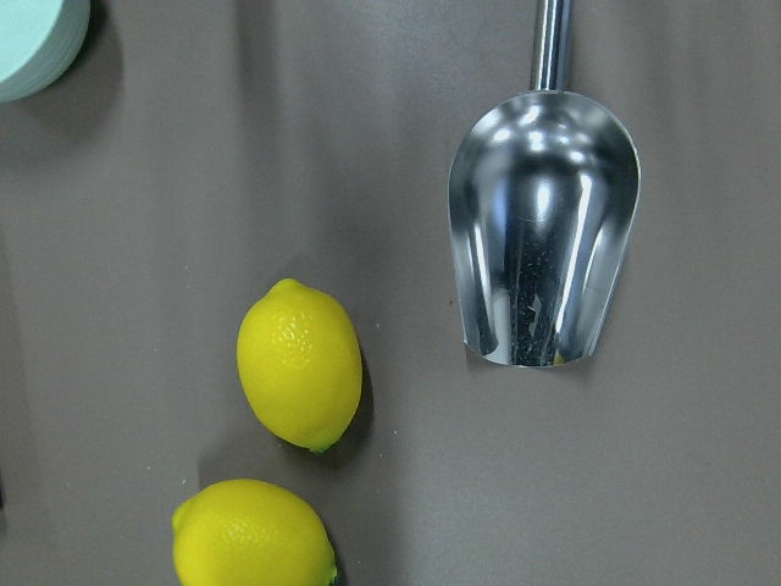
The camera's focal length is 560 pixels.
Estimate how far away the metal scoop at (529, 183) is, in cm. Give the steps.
Physical span ≈ 9.6 cm
Opposite edges: (449, 183), (638, 183)
Apparent span = 638 − 449 = 189 px
Depth = focal length × physical span ÷ apparent span = 560 × 9.6 ÷ 189 = 28.4 cm
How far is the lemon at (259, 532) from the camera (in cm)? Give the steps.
Physical span ≈ 8.0 cm
Opposite edges: (173, 532), (325, 532)
Apparent span = 325 − 173 = 152 px
Depth = focal length × physical span ÷ apparent span = 560 × 8.0 ÷ 152 = 29.5 cm
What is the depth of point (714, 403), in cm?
31.7
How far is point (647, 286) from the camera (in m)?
0.32
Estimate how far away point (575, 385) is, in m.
0.33
